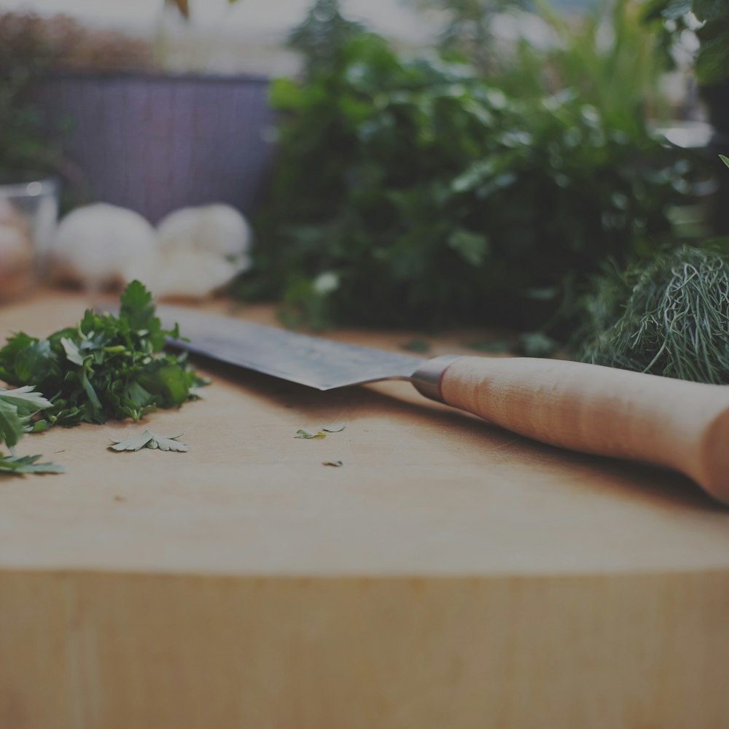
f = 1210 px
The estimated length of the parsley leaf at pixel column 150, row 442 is 28 mm.
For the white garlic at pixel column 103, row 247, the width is 58 mm.
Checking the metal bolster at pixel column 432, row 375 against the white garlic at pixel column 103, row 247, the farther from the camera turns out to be the white garlic.
